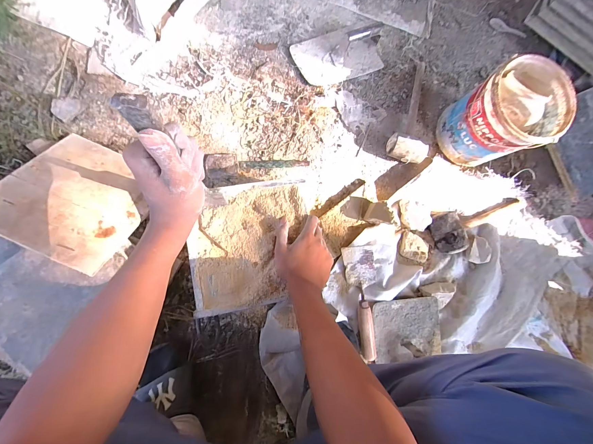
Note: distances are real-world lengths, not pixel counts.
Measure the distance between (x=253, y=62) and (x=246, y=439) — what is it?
2.914 ft

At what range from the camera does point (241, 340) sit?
602 millimetres

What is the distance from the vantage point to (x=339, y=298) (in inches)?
24.77

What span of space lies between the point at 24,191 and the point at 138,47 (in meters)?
0.406

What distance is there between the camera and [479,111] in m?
0.560

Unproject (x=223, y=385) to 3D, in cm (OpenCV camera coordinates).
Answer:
(-16.0, 36.0, 57.7)

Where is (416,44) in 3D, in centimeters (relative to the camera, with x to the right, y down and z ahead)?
(33.3, -49.4, 73.5)

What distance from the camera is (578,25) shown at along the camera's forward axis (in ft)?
2.215

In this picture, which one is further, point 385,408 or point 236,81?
point 236,81

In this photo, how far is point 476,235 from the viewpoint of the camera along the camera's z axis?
666 mm

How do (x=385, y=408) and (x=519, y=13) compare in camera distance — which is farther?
(x=519, y=13)

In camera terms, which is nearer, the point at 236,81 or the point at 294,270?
the point at 294,270

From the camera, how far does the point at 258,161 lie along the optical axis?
63.2 cm

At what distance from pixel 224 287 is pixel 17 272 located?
1.281ft

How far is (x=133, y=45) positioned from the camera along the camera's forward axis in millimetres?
631

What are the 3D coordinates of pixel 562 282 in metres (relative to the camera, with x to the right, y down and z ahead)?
(0.721, 0.165, 0.709)

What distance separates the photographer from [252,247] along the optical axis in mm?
489

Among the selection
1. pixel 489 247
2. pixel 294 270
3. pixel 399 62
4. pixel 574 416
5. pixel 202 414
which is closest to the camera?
pixel 574 416

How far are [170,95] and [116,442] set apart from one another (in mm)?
664

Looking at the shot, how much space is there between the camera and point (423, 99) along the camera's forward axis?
71.3 cm

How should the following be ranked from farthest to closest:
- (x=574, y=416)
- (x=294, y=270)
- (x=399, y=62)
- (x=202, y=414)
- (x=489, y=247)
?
(x=399, y=62) → (x=489, y=247) → (x=202, y=414) → (x=294, y=270) → (x=574, y=416)

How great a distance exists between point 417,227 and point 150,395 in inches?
26.99

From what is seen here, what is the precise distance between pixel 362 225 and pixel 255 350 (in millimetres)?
381
